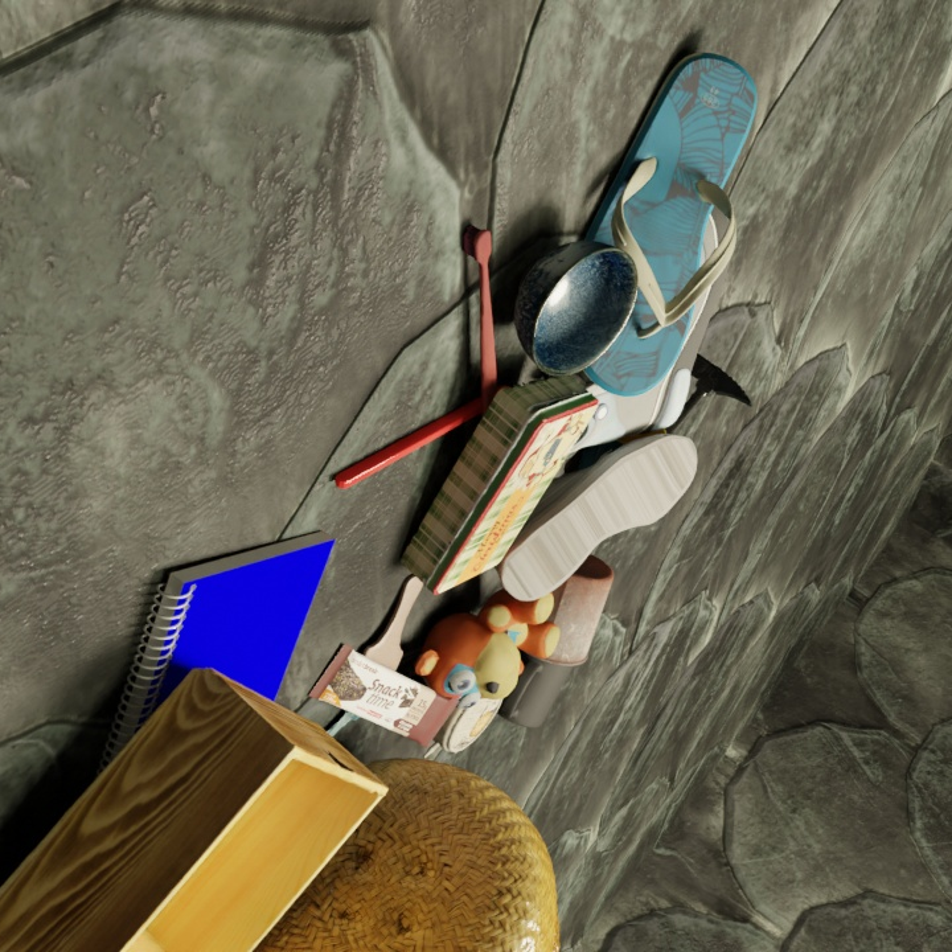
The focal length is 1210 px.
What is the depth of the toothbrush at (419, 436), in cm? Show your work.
Opposite edges: (335, 484), (488, 401)
Actual size across the line of sight ≈ 14.0 cm
Apparent size = √((488 − 335)² + (484 − 401)²) = 174 px
Distance from the camera = focal length × actual size / apparent size = 1210 × 14.0 / 174 = 97.4 cm
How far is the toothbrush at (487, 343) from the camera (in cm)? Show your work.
Opposite edges: (477, 228), (484, 409)
Actual size across the line of sight ≈ 14.1 cm
Apparent size = √((484 − 477)² + (409 − 228)²) = 181 px
Distance from the camera = focal length × actual size / apparent size = 1210 × 14.1 / 181 = 94.3 cm
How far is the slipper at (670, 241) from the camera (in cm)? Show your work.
Opposite edges: (722, 55), (599, 387)
Actual size across the line of sight ≈ 29.7 cm
Apparent size = √((722 − 599)² + (387 − 55)²) = 354 px
Distance from the camera = focal length × actual size / apparent size = 1210 × 29.7 / 354 = 101.5 cm
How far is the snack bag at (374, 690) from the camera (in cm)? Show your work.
Opposite edges: (324, 669), (441, 729)
Actual size across the line of sight ≈ 12.0 cm
Apparent size = √((441 − 324)² + (729 − 669)²) = 131 px
Distance from the camera = focal length × actual size / apparent size = 1210 × 12.0 / 131 = 110.8 cm
